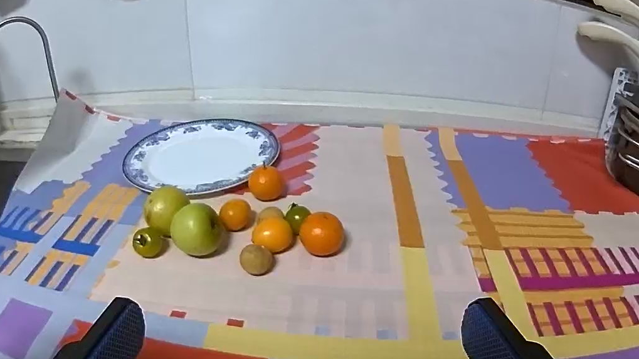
Measured across, the large orange seen at (320,233) comes to four centimetres.
The distance from the camera to the large orange seen at (320,233) is thirty-four centimetres.
In this image, the depth of the plate seen at (205,156) is roughly fifty-three centimetres.
